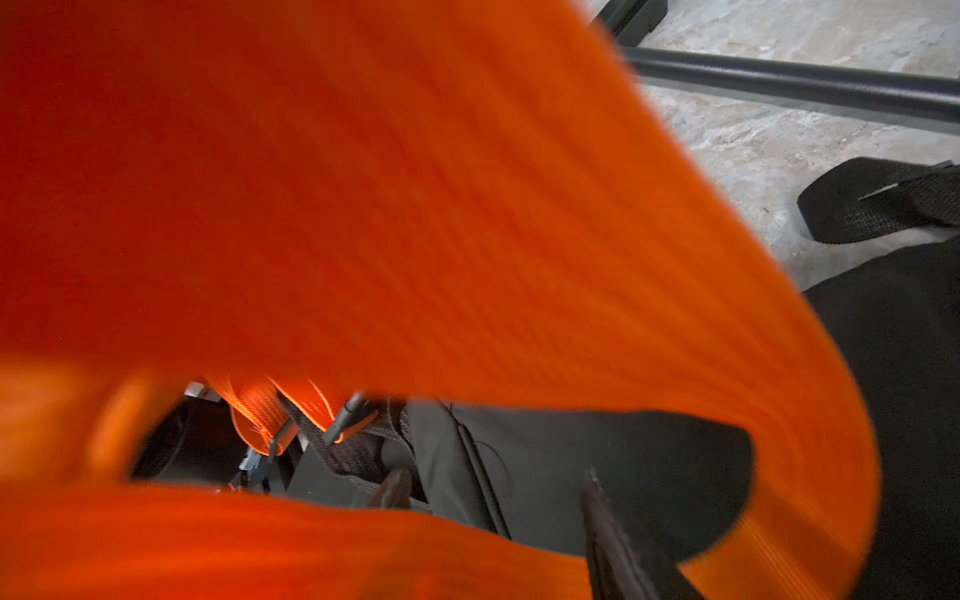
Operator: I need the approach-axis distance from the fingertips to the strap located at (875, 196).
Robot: Around 0.135 m to go.
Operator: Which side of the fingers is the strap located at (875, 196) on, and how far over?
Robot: Around 0.220 m to the right.
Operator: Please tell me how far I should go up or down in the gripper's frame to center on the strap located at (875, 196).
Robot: A correction of 0.050 m up.
